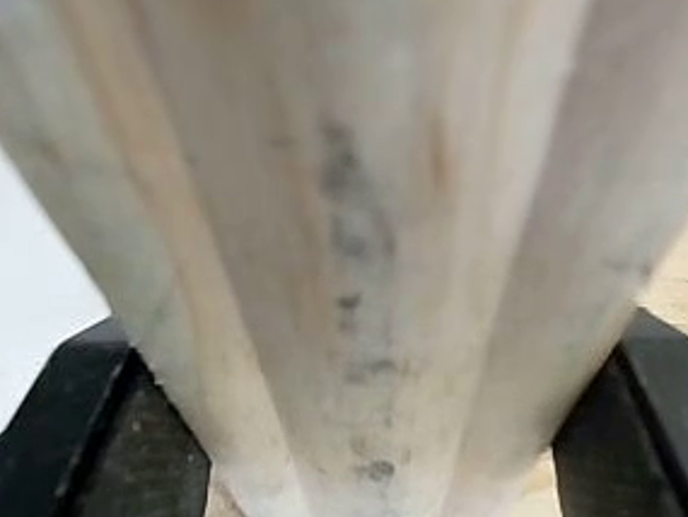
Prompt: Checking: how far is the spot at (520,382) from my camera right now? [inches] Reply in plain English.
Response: The camera sees the spot at (520,382) at a depth of 2.7 in.

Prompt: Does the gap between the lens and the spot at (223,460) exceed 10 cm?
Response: no

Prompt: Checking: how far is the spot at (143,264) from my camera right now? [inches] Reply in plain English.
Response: The spot at (143,264) is at a depth of 2.2 in.

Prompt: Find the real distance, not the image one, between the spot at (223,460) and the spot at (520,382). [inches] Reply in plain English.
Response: Taking depth into account, the spot at (223,460) and the spot at (520,382) are 1.4 in apart.

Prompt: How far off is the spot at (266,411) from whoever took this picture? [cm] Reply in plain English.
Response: The estimated depth of the spot at (266,411) from the camera is 7.2 cm.

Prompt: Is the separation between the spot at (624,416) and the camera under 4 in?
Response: yes

